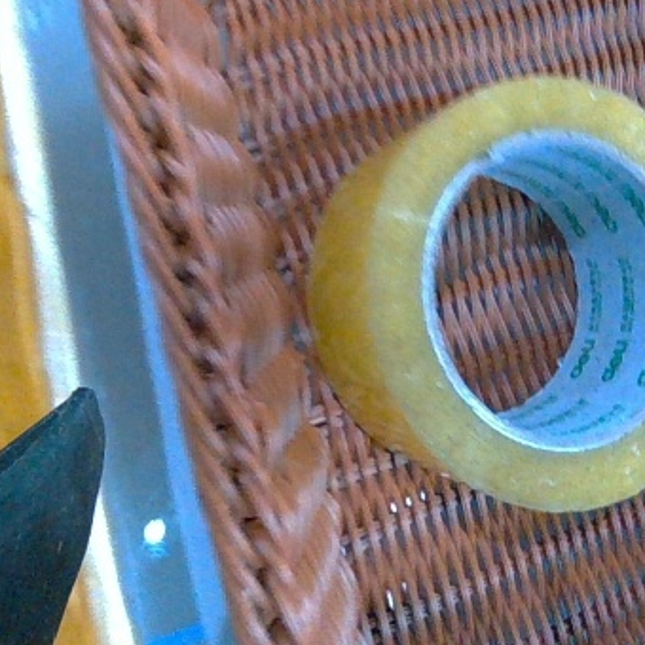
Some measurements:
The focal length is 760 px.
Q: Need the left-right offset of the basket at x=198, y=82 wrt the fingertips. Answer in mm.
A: In the left-right direction, the basket at x=198, y=82 is displaced from the claw by 43 millimetres left.
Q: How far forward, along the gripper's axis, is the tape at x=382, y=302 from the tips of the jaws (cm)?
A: In the gripper's forward direction, the gap from the tips to the tape at x=382, y=302 measures 7.2 centimetres.
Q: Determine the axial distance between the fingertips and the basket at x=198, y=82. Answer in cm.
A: The remaining forward travel before the fingers are even with the basket at x=198, y=82 is 11.5 centimetres.
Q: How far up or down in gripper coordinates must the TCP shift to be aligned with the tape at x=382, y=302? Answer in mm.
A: The TCP, moving up or down in the gripper's own frame to center on the tape at x=382, y=302, needs to go 28 millimetres down.
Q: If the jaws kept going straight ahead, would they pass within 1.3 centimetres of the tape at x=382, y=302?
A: no
